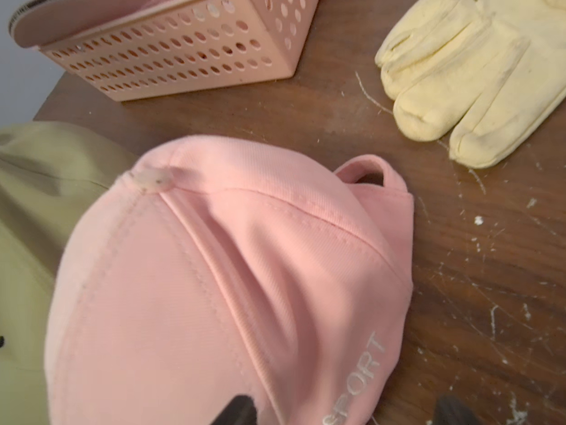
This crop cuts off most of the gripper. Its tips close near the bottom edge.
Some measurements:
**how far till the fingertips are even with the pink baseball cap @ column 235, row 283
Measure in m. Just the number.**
0.028

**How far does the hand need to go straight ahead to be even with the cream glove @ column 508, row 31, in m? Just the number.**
0.172

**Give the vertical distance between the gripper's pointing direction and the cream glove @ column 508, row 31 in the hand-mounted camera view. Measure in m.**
up: 0.110

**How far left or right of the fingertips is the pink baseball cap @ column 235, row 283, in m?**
left: 0.034

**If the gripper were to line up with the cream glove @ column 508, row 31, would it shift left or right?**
right

